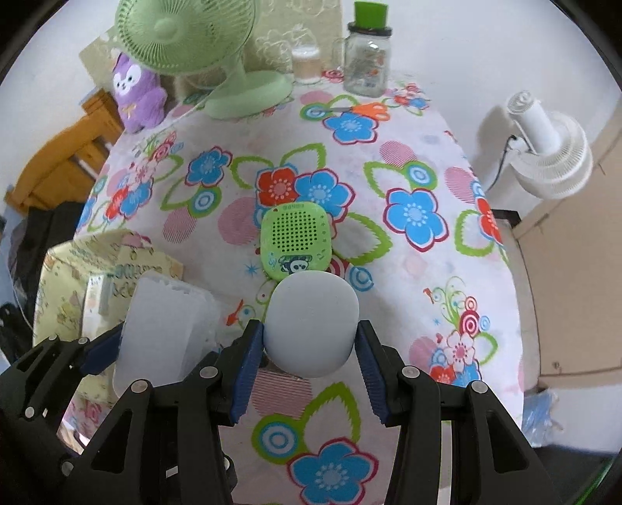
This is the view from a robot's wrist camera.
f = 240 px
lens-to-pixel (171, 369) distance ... 3.8 inches
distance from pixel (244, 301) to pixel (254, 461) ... 6.7 inches
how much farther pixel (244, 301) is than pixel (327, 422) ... 1.8 inches
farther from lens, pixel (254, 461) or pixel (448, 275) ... pixel (448, 275)
